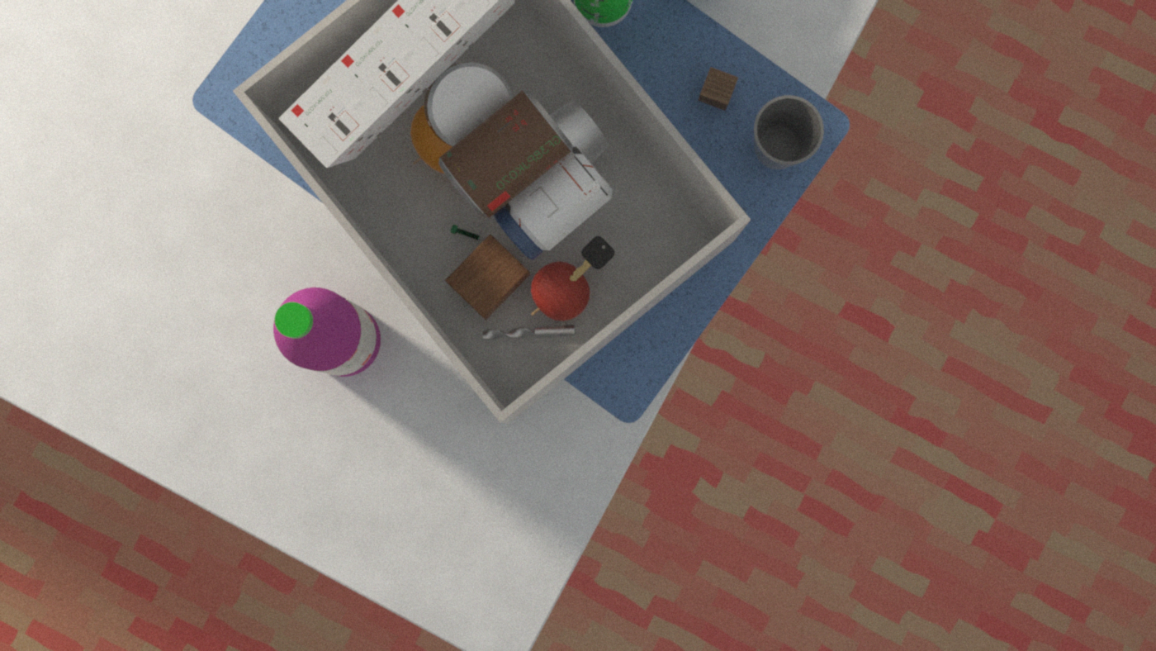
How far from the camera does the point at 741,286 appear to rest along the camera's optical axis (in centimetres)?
257.7

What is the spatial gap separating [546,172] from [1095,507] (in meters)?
1.384

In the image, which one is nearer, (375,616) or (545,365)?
(545,365)

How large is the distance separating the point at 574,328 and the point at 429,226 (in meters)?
0.184

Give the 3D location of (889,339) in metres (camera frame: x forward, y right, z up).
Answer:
(2.571, 0.496, -0.022)

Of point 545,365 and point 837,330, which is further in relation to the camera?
point 837,330

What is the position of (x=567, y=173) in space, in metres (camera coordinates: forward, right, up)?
(1.537, -0.010, 0.145)

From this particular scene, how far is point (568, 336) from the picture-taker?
166.7 centimetres

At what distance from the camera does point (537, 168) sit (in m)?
1.514

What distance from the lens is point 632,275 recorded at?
1671 mm

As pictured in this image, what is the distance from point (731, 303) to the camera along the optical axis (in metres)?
2.575

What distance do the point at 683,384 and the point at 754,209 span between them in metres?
0.914

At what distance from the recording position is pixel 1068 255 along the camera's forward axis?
2579 millimetres

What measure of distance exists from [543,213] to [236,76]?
38.9cm

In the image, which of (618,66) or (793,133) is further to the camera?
(793,133)

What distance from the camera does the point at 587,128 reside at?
5.278ft

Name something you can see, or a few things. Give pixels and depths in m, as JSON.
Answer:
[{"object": "block", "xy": [717, 88], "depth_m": 1.656}, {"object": "bolt", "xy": [463, 232], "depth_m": 1.667}]

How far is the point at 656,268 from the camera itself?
5.484 feet
